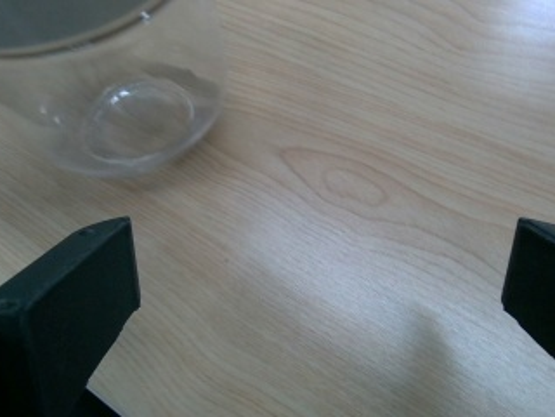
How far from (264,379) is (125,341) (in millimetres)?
45

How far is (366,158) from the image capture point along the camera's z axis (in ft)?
0.49

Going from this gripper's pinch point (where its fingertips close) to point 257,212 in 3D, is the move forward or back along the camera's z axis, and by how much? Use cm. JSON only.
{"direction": "forward", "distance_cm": 2.7}

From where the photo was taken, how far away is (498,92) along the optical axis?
0.16 metres

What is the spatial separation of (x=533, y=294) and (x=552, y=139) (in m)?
0.10

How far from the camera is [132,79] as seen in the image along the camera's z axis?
17.6 cm

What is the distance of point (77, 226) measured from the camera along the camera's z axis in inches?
5.52

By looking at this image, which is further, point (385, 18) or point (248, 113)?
point (385, 18)

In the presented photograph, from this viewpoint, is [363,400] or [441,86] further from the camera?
[441,86]

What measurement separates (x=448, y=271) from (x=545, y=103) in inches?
3.68

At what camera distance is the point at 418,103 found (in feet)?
0.53

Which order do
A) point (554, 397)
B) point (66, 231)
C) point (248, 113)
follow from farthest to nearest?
point (248, 113) > point (66, 231) > point (554, 397)

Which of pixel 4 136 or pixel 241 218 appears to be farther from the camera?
pixel 4 136

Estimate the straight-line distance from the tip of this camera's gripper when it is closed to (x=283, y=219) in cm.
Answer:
2.7

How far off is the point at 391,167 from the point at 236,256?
0.07 metres

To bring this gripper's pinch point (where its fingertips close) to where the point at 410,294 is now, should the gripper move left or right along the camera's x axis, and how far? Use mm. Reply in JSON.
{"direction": "right", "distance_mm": 32}

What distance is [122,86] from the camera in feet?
0.57

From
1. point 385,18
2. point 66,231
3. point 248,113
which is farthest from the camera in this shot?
point 385,18

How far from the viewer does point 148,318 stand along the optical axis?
0.401 ft

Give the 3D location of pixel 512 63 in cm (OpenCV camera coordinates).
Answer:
(10.8, -6.7, 17.0)

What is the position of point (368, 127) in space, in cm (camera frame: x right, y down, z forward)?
(3.8, -3.3, 15.6)

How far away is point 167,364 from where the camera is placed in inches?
4.54

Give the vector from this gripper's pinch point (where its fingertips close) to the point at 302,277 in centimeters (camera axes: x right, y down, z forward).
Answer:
(-0.3, 1.7, 1.4)

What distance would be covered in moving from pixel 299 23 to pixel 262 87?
0.157 feet

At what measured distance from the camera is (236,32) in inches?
7.45

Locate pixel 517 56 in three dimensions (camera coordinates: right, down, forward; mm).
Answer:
(112, -71, 172)

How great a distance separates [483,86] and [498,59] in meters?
0.02
